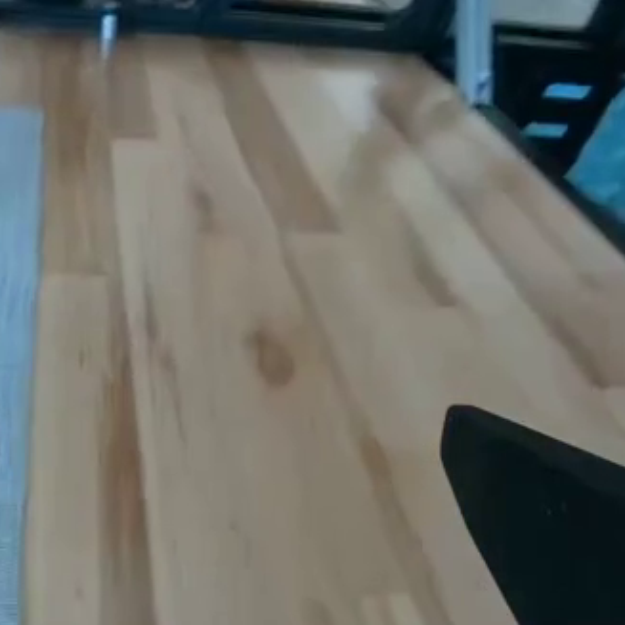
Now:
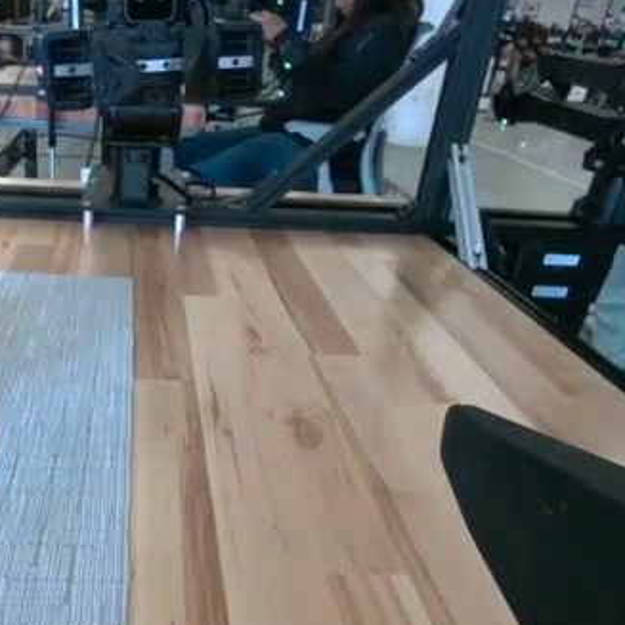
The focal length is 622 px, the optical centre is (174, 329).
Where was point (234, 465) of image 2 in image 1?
[176, 419]
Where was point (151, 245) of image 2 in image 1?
[70, 60]
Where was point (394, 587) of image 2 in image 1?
[392, 617]
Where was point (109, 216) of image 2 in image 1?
[13, 15]
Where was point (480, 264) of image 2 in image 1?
[484, 98]
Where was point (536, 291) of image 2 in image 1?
[531, 129]
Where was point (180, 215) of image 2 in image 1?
[110, 15]
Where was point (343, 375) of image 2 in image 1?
[320, 265]
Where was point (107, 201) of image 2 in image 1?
out of view
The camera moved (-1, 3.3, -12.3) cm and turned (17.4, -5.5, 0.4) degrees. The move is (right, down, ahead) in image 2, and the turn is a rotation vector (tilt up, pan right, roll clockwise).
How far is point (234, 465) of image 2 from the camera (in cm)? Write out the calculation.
Same point in image 1: (176, 419)
Lens distortion: small
Corrected for the turn = (176, 419) rotated by (-17.4, 5.5, -0.4) degrees = (241, 628)
Parallax in y = 628 - 465 = 163 px
Pixels from centre = 628 - 329 = 299 px
Depth = (focal length · move down - pixels from centre · move ahead) / parallax = (622 · 3.3 - 299 · (-12.3)) / 163 = (2052.6 - (-3677.7)) / 163 = 5730.3 / 163 = 35.2 cm
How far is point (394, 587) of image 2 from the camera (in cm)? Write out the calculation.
Same point in image 1: (392, 617)
Lens distortion: small
Corrected for the turn = (392, 617) rotated by (-17.4, 5.5, -0.4) degrees = (526, 914)
Parallax in y = 914 - 587 = 327 px
Pixels from centre = 914 - 329 = 585 px
Depth = (focal length · move down - pixels from centre · move ahead) / parallax = (622 · 3.3 - 585 · (-12.3)) / 327 = (2052.6 - (-7195.5)) / 327 = 9248.1 / 327 = 28.3 cm
